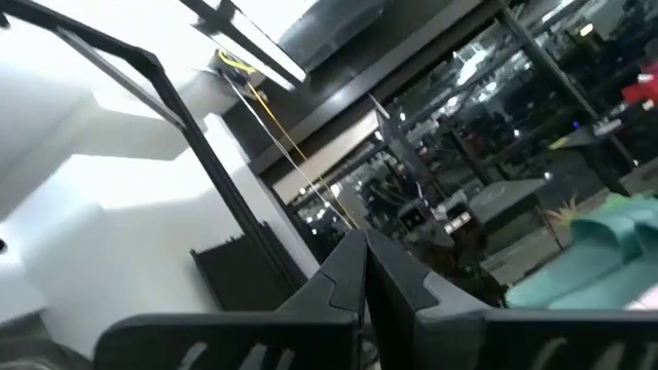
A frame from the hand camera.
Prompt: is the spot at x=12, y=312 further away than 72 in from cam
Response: yep

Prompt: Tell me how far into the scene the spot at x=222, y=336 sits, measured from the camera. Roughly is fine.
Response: 4 cm

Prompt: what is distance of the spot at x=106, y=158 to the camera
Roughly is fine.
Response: 268 cm

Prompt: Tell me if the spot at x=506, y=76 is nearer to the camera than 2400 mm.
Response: nope

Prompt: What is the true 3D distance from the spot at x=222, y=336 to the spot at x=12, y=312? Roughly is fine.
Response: 329 cm

